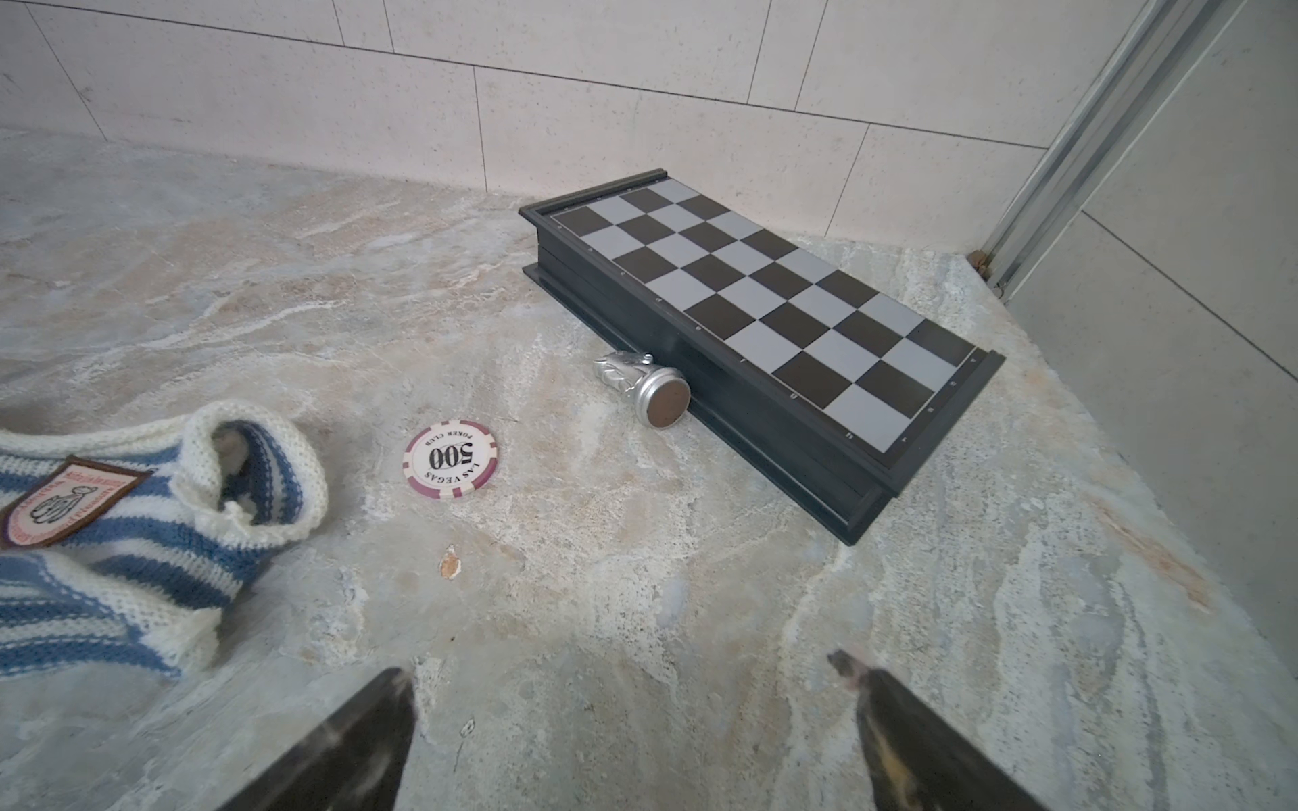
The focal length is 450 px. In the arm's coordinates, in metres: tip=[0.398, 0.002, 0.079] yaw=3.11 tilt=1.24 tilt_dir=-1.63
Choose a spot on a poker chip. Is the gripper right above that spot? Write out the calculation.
Poker chip: pixel (451, 458)
Spot straight below the gripper: (602, 767)
Offset right in the image: about -0.071 m
Offset up in the image: about 0.107 m
Image right, in the arm's axes = (cos(yaw), sin(yaw)) = (cos(3.11), sin(3.11)) = (-1.000, 0.032)
Image up, in the arm's axes = (-sin(yaw), cos(yaw)) = (-0.032, -1.000)
Move = offset right * image right + offset up * image up = -0.071 * (-1.000, 0.032) + 0.107 * (-0.032, -1.000) = (0.068, -0.109) m
Goal = tip + move = (0.398, 0.002) + (0.068, -0.109) = (0.466, -0.107) m
Distance to move = sqrt(0.068^2 + (-0.109)^2) = 0.128 m
Lined up (within 0.02 m)? 0.128 >= 0.02, so no
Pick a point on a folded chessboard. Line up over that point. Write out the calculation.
Folded chessboard: pixel (759, 301)
Spot straight below the gripper: (602, 767)
Offset right in the image: about 0.075 m
Offset up in the image: about 0.186 m
Image right, in the arm's axes = (cos(yaw), sin(yaw)) = (cos(3.11), sin(3.11)) = (-1.000, 0.032)
Image up, in the arm's axes = (-sin(yaw), cos(yaw)) = (-0.032, -1.000)
Move = offset right * image right + offset up * image up = 0.075 * (-1.000, 0.032) + 0.186 * (-0.032, -1.000) = (-0.081, -0.184) m
Goal = tip + move = (0.398, 0.002) + (-0.081, -0.184) = (0.317, -0.182) m
Distance to move = sqrt((-0.081)^2 + (-0.184)^2) = 0.201 m
Lined up before the move (within 0.02 m)? 0.201 >= 0.02, so no
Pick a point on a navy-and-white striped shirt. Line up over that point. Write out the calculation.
Navy-and-white striped shirt: pixel (105, 534)
Spot straight below the gripper: (602, 767)
Offset right in the image: about -0.180 m
Offset up in the image: about 0.061 m
Image right, in the arm's axes = (cos(yaw), sin(yaw)) = (cos(3.11), sin(3.11)) = (-1.000, 0.032)
Image up, in the arm's axes = (-sin(yaw), cos(yaw)) = (-0.032, -1.000)
Move = offset right * image right + offset up * image up = -0.180 * (-1.000, 0.032) + 0.061 * (-0.032, -1.000) = (0.178, -0.067) m
Goal = tip + move = (0.398, 0.002) + (0.178, -0.067) = (0.576, -0.065) m
Distance to move = sqrt(0.178^2 + (-0.067)^2) = 0.190 m
Lined up before the move (within 0.02 m)? 0.190 >= 0.02, so no
